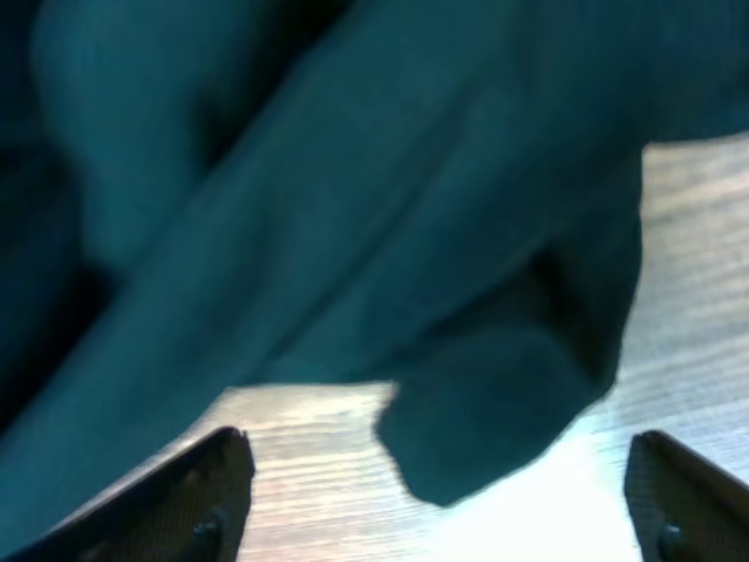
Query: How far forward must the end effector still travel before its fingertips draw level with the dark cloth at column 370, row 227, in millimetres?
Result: 85 mm.
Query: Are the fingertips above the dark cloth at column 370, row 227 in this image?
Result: No.
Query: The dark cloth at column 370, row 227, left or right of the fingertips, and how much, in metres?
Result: 0.021 m to the left.
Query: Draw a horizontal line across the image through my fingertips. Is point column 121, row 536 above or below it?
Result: Below.
